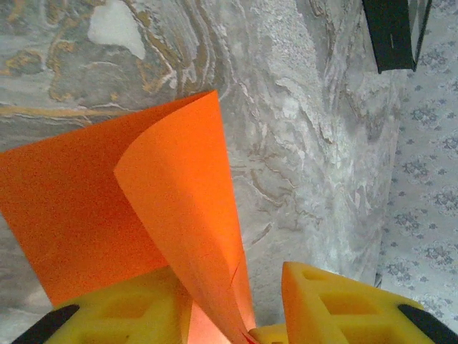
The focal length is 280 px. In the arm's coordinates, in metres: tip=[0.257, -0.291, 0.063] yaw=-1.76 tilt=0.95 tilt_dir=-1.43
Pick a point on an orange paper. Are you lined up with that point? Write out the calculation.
Orange paper: pixel (93, 227)
Where the gripper would land if lowered vertically: (160, 246)
Offset right in the image ≈ -0.025 m
Offset up in the image ≈ 0.015 m
Image right, in the arm's axes = (cos(yaw), sin(yaw)) = (cos(-1.76), sin(-1.76)) = (-0.188, -0.982)
Image up, in the arm's axes = (-sin(yaw), cos(yaw)) = (0.982, -0.188)
Move = offset right × image right + offset up × image up = -0.025 × (-0.188, -0.982) + 0.015 × (0.982, -0.188) = (0.019, 0.022) m
Goal = tip + move = (0.257, -0.291) + (0.019, 0.022) = (0.276, -0.269) m
Length of the move = √(0.019² + 0.022²) = 0.029 m
Lined up (within 0.02 m)? 0.029 ≥ 0.02, so no
